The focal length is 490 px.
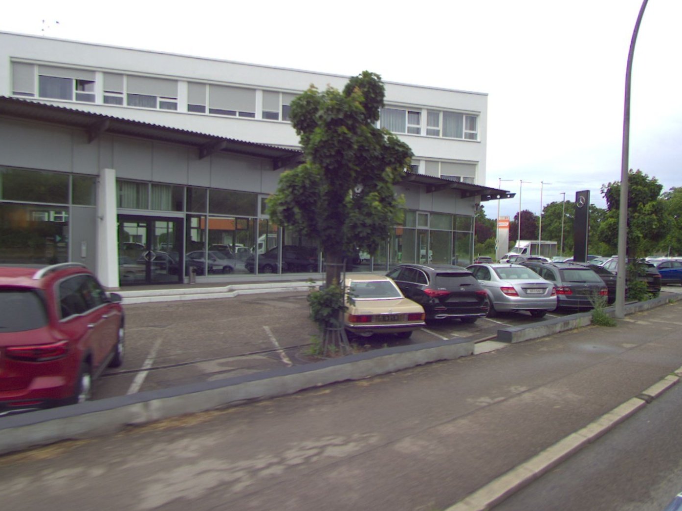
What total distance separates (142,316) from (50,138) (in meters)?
6.32

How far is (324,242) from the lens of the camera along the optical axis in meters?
8.52

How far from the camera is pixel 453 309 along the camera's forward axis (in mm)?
11506

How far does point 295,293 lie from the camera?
18.1 metres

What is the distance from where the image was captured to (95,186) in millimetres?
14881

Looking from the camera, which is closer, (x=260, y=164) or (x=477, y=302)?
(x=477, y=302)

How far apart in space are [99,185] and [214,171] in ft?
13.8

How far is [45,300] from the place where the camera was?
4.37m

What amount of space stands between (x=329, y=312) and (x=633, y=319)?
763 centimetres

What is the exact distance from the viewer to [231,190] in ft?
60.4

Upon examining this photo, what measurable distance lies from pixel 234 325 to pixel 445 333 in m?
4.87

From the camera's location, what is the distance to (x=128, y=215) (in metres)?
15.7

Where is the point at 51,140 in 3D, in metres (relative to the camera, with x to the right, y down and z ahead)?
(-8.64, -3.30, 13.83)

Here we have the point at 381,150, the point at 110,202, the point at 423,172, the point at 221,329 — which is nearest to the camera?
the point at 381,150

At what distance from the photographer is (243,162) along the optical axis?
61.1ft

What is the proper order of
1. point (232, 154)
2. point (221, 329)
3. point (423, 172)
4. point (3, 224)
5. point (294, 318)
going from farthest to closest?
1. point (3, 224)
2. point (423, 172)
3. point (232, 154)
4. point (294, 318)
5. point (221, 329)

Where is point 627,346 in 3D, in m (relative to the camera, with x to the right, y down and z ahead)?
(4.62, 1.42, 8.26)

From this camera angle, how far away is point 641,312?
44.1 ft

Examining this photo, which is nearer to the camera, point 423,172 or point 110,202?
point 110,202

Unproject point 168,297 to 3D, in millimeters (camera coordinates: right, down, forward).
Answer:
(-5407, 1281, 14873)

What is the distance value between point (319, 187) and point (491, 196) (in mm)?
25784

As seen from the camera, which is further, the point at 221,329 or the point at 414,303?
the point at 221,329

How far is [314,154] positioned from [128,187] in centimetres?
1062
